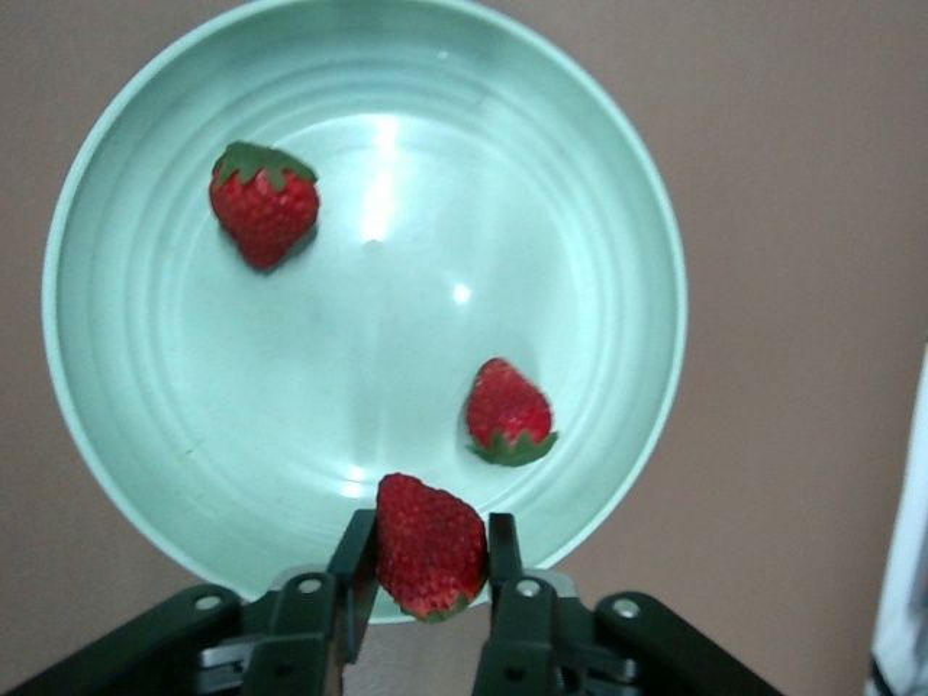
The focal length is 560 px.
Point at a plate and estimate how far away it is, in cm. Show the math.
Location: (176, 434)
Opposite edges: (42, 321), (682, 254)
Size in pixels = √((682 - 42)² + (321 - 254)²) = 643 px
Physical size ≈ 19.7 cm
Distance = focal length × physical size / size in pixels = 560 × 19.7 / 643 = 17.2 cm
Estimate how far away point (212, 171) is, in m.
0.163
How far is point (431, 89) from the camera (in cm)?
18.9
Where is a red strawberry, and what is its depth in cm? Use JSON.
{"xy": [427, 544], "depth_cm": 14.0}
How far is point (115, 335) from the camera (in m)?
0.172
